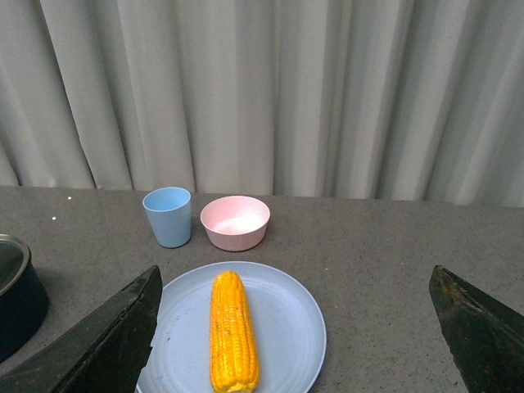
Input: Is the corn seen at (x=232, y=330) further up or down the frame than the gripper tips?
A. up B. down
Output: B. down
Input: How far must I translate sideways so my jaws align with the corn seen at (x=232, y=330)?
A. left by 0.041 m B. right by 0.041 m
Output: A. left by 0.041 m
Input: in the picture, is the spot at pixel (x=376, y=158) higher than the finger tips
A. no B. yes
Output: B. yes
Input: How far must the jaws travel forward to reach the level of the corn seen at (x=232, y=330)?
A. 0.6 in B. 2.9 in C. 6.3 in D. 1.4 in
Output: C. 6.3 in
